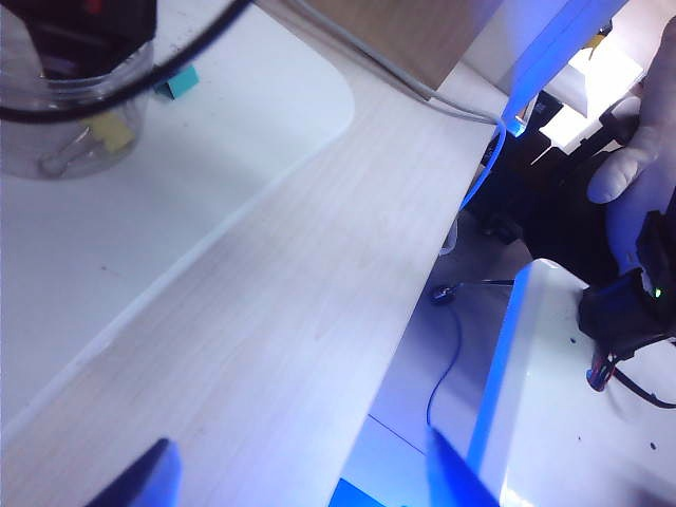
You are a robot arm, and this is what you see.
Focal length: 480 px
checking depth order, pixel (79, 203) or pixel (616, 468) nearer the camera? pixel (79, 203)
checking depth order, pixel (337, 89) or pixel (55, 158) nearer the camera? pixel (55, 158)
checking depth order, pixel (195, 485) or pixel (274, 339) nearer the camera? pixel (195, 485)
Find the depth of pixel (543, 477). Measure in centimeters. approx. 35.6 centimeters
